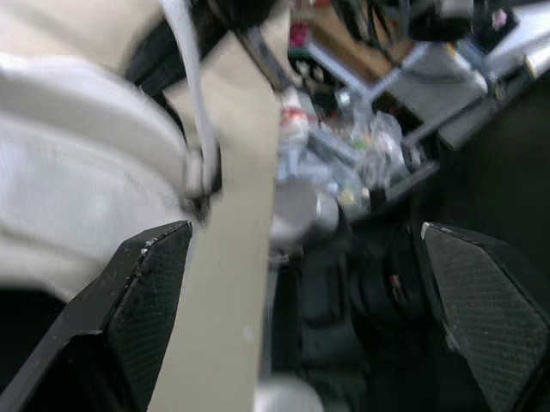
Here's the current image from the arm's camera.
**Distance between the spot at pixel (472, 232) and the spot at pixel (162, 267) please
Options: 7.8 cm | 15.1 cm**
7.8 cm

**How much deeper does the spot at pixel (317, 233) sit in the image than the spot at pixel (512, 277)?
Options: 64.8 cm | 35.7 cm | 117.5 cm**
35.7 cm

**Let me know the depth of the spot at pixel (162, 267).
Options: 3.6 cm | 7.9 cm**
7.9 cm

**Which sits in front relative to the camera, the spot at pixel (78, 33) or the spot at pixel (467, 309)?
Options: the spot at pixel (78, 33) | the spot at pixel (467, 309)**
the spot at pixel (467, 309)

